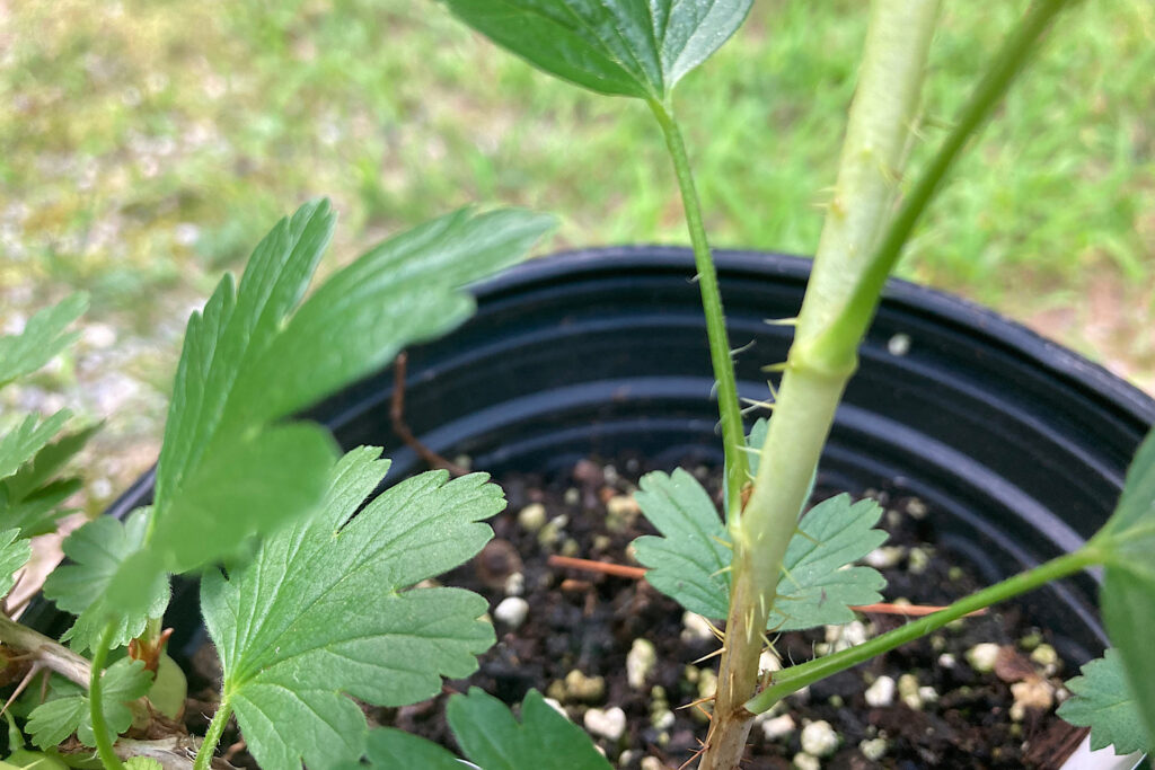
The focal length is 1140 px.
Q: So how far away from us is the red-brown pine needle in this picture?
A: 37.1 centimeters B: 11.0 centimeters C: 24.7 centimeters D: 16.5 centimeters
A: C
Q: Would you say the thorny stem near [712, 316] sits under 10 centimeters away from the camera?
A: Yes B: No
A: B
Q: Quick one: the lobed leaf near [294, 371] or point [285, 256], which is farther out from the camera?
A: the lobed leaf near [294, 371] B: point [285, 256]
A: B
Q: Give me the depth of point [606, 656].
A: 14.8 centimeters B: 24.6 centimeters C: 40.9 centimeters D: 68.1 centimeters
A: B
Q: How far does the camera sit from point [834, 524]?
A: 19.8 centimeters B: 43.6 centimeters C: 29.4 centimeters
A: A
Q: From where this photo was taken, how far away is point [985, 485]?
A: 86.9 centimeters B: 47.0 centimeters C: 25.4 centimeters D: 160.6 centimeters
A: C
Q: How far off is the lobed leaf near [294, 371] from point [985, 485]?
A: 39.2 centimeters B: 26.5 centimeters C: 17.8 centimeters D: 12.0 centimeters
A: C
